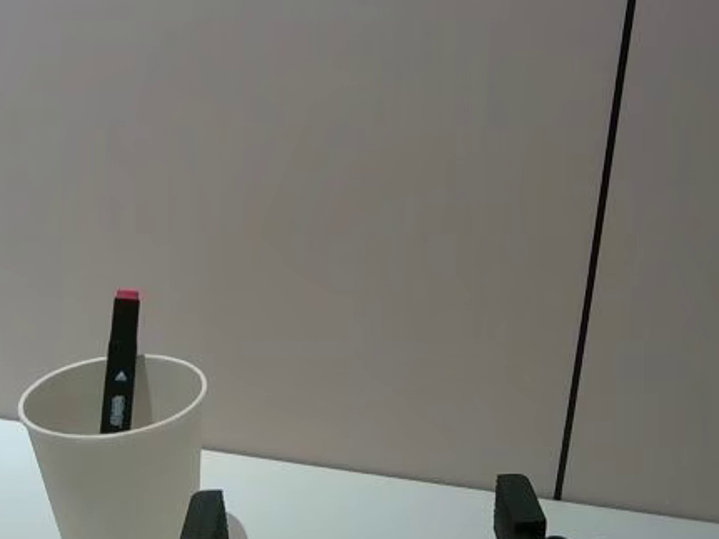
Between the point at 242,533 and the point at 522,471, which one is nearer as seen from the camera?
the point at 242,533

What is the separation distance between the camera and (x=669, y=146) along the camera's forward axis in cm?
35.3

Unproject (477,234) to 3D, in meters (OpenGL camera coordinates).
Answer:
(0.069, 0.020, -0.390)

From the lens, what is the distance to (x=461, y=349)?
41.4 centimetres

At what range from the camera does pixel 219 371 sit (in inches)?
18.00

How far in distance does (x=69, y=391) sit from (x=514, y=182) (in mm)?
269

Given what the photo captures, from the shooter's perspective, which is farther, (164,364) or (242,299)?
(242,299)

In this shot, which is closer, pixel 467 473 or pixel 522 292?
pixel 522 292

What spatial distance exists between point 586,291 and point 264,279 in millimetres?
199

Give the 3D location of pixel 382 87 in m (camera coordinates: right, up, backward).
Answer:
(0.013, 0.102, -0.377)

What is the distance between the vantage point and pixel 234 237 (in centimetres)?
42.5

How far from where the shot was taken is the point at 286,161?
40.2 cm

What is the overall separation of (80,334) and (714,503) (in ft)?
1.458

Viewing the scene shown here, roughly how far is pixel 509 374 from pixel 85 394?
0.251 metres

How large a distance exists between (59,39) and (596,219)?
0.340 m

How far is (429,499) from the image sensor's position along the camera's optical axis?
0.426m

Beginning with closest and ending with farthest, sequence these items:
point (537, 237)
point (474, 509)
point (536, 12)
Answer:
point (536, 12), point (537, 237), point (474, 509)

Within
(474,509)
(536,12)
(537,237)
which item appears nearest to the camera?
(536,12)

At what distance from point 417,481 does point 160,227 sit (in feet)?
0.799

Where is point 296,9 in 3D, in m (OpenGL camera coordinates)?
(-0.035, 0.144, -0.374)

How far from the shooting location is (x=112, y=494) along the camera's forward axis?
0.290 metres

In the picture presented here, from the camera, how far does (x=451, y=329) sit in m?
0.412

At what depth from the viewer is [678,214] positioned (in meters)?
0.362
